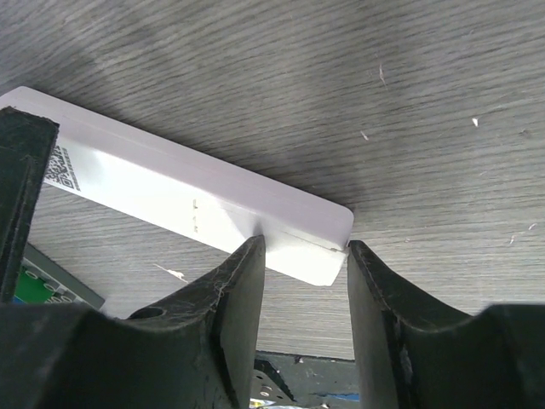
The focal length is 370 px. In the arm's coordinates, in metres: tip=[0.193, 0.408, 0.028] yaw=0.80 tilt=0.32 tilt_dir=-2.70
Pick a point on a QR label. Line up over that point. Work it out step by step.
QR label: pixel (61, 174)
Spot straight below the gripper: (305, 247)
Offset right in the image ≈ -0.104 m
Offset up in the image ≈ 0.020 m
Image right, in the arm's axes = (cos(yaw), sin(yaw)) = (cos(0.80), sin(0.80)) = (0.697, 0.717)
Image up, in the arm's axes = (-sin(yaw), cos(yaw)) = (-0.717, 0.697)
Move = offset right × image right + offset up × image up = -0.104 × (0.697, 0.717) + 0.020 × (-0.717, 0.697) = (-0.087, -0.061) m
Target = tip + move = (0.193, 0.408) + (-0.087, -0.061) = (0.106, 0.347) m
Length of the move = √((-0.087)² + (-0.061)²) = 0.106 m
Lined up before the move (within 0.02 m)? 0.106 ≥ 0.02, so no
